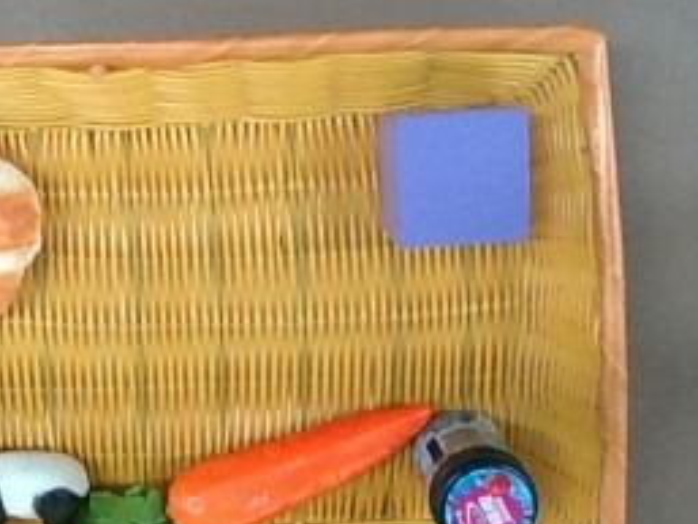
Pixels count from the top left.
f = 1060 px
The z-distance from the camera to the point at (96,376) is 546 mm.
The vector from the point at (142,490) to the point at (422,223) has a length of 197 mm.
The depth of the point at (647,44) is 552 mm.
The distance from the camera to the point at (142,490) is 529 mm.
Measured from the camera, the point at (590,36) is 482 mm away.
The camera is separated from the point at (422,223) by 485 mm.
